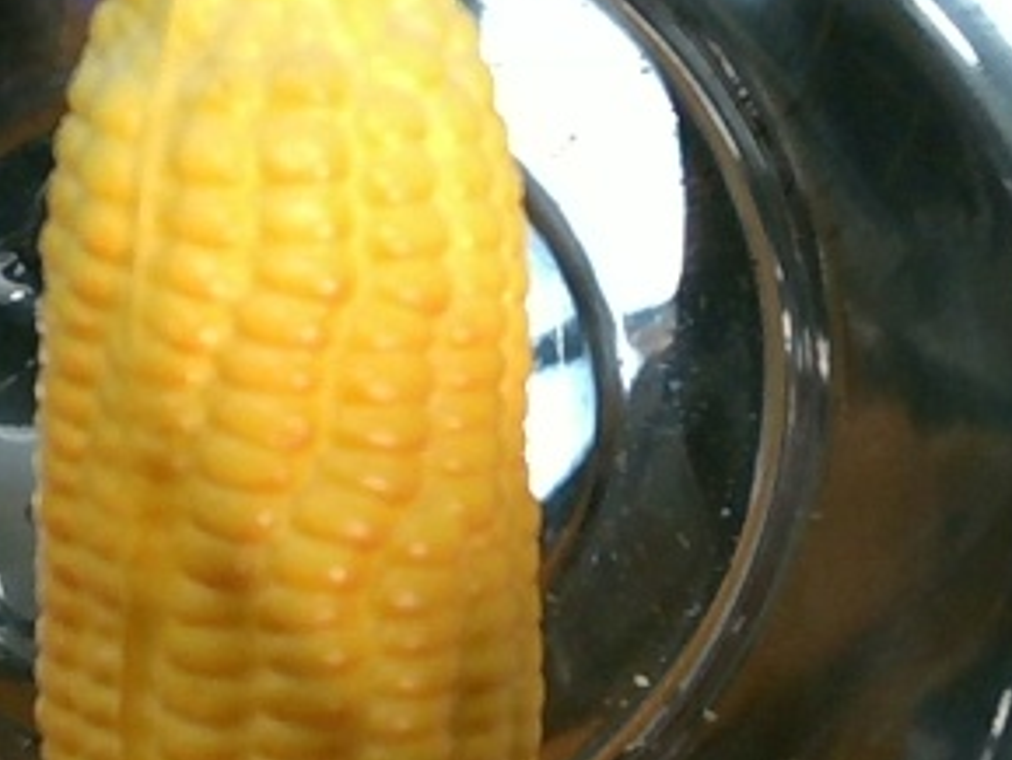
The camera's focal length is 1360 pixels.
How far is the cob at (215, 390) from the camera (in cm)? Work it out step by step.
True size ≈ 4.1 cm
Opposite edges: (40, 390), (527, 390)
Apparent size = 527 − 40 = 487 px
Distance from the camera = focal length × true size ÷ apparent size = 1360 × 4.1 ÷ 487 = 11.4 cm
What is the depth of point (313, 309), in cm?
10.4
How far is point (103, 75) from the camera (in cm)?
10.8
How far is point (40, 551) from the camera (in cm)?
11.8
